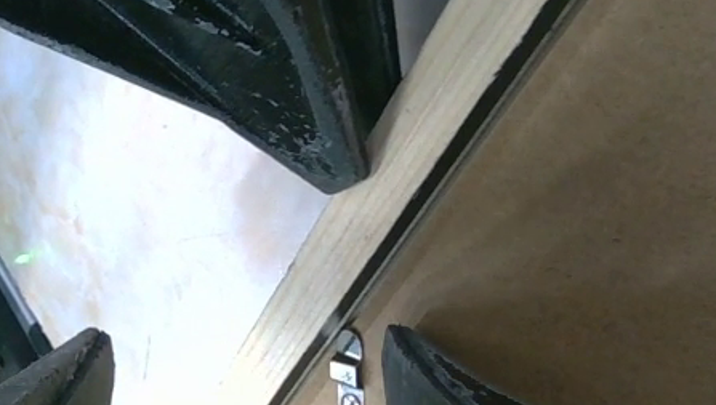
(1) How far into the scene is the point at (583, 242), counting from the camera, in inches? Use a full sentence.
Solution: From the lens, the point at (583, 242) is about 4.9 in away.
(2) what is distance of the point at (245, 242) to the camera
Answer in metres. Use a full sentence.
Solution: The point at (245, 242) sits 0.194 m from the camera.
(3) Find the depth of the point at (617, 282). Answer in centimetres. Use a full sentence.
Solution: From the lens, the point at (617, 282) is about 12.1 cm away.
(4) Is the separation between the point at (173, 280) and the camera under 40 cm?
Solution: yes
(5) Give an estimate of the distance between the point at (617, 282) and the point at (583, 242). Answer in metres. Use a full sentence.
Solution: A string stretched from the point at (617, 282) to the point at (583, 242) would measure 0.008 m.
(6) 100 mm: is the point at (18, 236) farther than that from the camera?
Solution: yes
